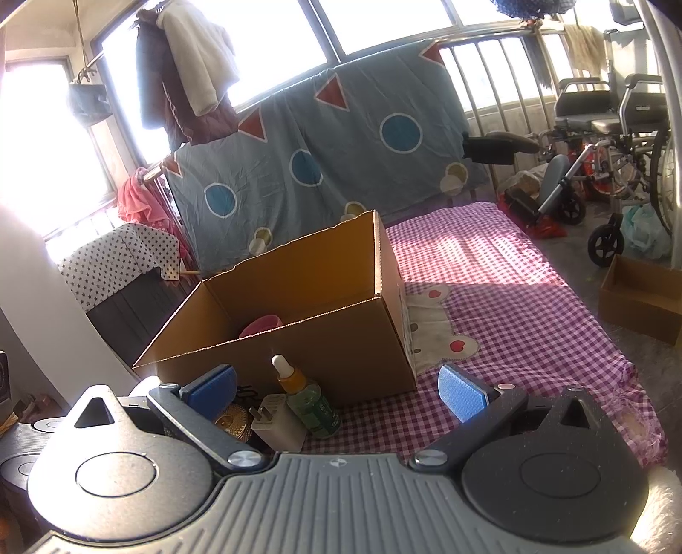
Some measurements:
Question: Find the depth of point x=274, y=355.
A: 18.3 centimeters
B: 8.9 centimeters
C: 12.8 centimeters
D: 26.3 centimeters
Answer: D

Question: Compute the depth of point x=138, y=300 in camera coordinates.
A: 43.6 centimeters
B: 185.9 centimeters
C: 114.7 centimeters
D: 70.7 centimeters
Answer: C

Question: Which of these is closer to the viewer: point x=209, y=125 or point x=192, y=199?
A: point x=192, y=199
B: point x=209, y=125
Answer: B

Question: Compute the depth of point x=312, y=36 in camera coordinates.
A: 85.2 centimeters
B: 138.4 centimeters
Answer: B

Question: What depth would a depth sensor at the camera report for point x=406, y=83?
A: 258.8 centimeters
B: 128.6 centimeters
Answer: B

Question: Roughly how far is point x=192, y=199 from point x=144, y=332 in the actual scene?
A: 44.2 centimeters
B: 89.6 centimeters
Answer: B

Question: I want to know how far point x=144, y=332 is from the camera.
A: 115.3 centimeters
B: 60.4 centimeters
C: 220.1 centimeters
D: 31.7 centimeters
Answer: A

